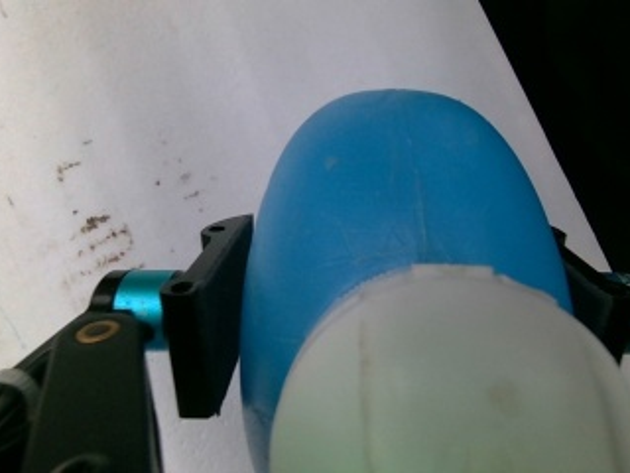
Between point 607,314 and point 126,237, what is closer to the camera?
point 607,314

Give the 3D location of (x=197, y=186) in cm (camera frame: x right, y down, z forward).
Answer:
(-6.2, -2.7, 23.2)

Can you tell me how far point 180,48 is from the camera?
23.6 centimetres

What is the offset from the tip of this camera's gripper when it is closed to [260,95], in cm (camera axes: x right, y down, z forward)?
(-4.5, -8.3, 11.9)

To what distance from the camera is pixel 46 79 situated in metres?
0.240

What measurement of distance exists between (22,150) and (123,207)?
0.209 feet

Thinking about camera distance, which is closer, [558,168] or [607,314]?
[607,314]

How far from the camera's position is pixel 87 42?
240 mm

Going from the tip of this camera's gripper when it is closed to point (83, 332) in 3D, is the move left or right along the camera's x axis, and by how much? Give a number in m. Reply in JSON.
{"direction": "left", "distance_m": 0.059}

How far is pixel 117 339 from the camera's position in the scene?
7.9 cm

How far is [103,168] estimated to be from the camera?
0.236 m

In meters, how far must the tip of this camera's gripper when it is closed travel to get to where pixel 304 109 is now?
0.142

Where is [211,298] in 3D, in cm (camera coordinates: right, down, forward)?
(-2.2, 1.3, 9.3)

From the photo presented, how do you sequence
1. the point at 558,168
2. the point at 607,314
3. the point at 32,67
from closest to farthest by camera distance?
the point at 607,314 < the point at 558,168 < the point at 32,67

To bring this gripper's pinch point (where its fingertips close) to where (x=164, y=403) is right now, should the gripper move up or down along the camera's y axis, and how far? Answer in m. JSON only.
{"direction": "down", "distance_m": 0.080}

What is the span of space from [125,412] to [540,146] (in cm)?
22.9

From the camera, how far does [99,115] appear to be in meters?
0.237

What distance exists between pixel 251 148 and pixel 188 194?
0.136 feet

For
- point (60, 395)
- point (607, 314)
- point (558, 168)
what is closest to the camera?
point (60, 395)

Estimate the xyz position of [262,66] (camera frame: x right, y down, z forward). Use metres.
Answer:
(-0.028, -0.092, 0.233)

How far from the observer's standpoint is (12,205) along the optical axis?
23.9 centimetres

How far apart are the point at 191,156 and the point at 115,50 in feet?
0.239

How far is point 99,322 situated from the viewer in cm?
8.4

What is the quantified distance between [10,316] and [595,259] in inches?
12.30

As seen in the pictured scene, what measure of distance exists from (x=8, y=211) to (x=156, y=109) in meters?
0.096

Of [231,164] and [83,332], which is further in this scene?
[231,164]

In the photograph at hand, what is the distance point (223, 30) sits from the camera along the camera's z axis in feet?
0.771
